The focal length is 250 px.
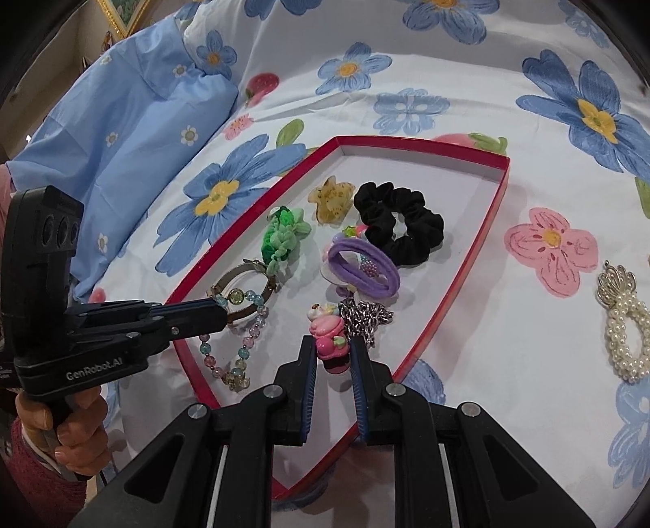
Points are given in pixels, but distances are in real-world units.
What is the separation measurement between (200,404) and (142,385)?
0.521ft

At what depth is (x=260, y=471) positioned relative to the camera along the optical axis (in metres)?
0.046

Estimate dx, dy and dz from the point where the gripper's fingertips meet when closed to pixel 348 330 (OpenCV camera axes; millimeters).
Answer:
(10, -6, 16)

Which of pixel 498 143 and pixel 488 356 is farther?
pixel 498 143

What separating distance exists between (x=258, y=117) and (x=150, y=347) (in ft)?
1.631

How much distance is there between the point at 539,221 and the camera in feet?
0.459

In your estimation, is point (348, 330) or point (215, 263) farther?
point (215, 263)

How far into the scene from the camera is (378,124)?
0.303m

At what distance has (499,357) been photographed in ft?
0.367

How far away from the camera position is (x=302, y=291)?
192 mm

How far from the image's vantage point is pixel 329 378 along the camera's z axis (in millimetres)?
143

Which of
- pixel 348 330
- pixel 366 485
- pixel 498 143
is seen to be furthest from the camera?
pixel 498 143

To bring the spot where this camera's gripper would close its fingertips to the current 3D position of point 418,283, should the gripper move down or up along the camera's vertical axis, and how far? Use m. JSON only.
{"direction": "up", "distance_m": 0.033}

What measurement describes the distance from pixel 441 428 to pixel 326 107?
43.8 cm

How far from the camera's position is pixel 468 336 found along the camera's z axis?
0.126m

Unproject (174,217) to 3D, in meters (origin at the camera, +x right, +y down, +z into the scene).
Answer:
(-0.274, -0.108, 0.367)

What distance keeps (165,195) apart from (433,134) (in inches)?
20.25

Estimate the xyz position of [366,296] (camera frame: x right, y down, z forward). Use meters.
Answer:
(0.023, 0.011, 0.157)

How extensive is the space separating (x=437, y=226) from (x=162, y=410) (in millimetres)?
254

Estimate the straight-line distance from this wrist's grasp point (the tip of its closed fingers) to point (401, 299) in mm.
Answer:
57

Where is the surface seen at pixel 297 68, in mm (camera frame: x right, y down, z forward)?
(-68, -440, 384)

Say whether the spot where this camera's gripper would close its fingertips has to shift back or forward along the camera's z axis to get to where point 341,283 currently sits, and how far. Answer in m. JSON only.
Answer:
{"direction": "forward", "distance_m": 0.032}

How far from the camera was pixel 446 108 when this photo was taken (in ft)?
0.808

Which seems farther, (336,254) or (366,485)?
(336,254)

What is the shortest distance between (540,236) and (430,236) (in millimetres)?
91

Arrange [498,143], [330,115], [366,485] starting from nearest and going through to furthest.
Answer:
[366,485] → [498,143] → [330,115]

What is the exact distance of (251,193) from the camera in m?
0.302
